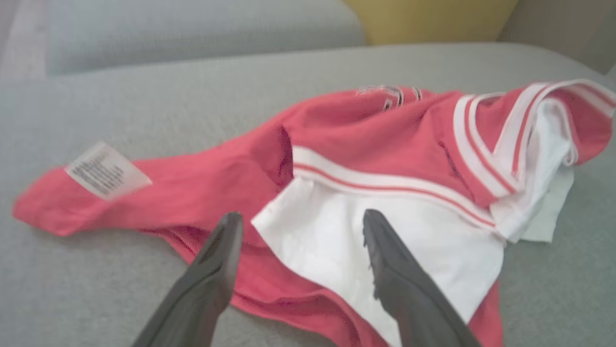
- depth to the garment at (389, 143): 227 millimeters.
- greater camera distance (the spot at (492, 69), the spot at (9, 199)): The spot at (492, 69).
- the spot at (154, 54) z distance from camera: 462 millimeters.
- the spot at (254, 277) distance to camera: 165 millimeters.
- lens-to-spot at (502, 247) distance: 194 millimeters.
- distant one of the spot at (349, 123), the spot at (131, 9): The spot at (131, 9).
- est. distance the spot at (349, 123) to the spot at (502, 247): 127 millimeters.
